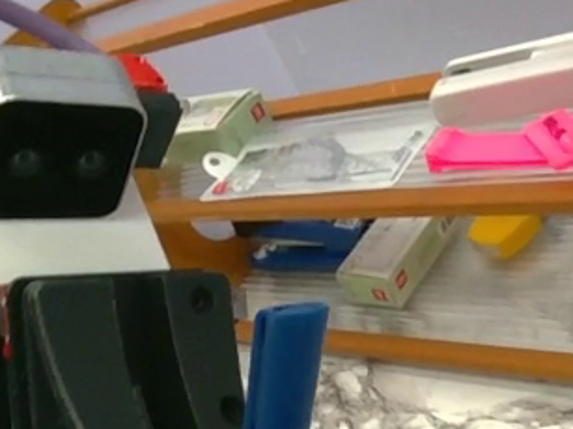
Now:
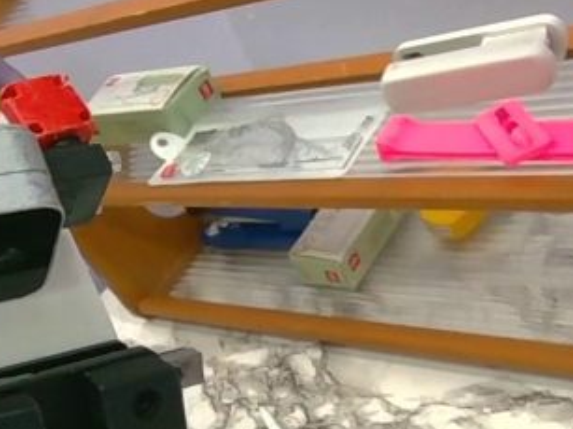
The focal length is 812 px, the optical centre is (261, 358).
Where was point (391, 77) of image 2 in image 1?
[439, 92]
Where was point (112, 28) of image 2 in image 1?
[171, 43]
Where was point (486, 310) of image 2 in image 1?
[534, 327]
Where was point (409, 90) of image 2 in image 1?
[458, 104]
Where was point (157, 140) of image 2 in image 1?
[210, 160]
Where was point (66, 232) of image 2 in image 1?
[130, 186]
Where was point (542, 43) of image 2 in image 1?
out of view
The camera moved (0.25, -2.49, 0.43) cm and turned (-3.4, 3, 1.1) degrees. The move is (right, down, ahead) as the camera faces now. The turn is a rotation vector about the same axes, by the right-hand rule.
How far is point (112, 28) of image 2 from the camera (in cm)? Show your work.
Same point in image 1: (171, 43)
Lens distortion: small
Corrected for the turn = (171, 43) rotated by (3.4, -3, -1.1) degrees = (118, -14)
Shift in y = -14 - 28 = -42 px
Pixels from centre = -14 - 358 = -372 px
Depth = (focal length * move down - pixels from centre * move ahead) / shift = (812 * (-2.49) - (-372) * 0.43) / (-42) = (-2021.88 - (-159.96)) / (-42) = -1861.92 / (-42) = 44.3 cm
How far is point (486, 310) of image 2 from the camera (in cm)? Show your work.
Same point in image 1: (534, 327)
Lens distortion: small
Corrected for the turn = (534, 327) rotated by (3.4, -3, -1.1) degrees = (487, 275)
Shift in y = 275 - 310 = -35 px
Pixels from centre = 275 - 358 = -83 px
Depth = (focal length * move down - pixels from centre * move ahead) / shift = (812 * (-2.49) - (-83) * 0.43) / (-35) = (-2021.88 - (-35.69)) / (-35) = -1986.19 / (-35) = 56.7 cm
